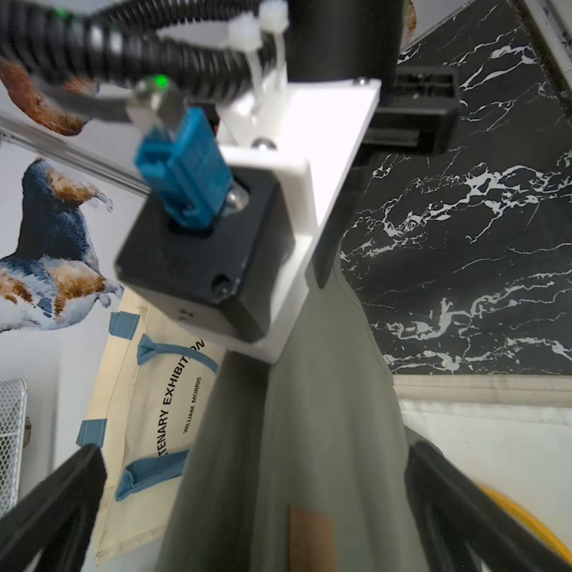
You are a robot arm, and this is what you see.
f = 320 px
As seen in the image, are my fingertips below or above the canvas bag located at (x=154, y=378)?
below
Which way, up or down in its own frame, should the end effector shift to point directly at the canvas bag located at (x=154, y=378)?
down
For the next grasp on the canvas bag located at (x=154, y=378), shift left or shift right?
left
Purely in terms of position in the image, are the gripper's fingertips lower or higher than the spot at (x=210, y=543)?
higher
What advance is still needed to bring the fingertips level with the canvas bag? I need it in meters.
0.261
